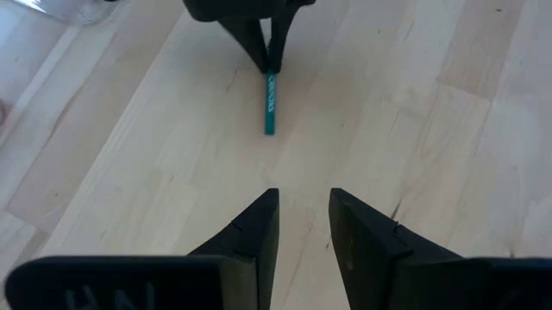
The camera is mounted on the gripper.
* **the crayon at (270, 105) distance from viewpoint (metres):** 0.235
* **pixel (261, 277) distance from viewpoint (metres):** 0.069
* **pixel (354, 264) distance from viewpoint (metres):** 0.081
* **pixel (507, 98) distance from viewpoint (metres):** 0.232
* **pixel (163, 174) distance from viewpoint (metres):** 0.229
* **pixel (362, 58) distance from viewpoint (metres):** 0.245
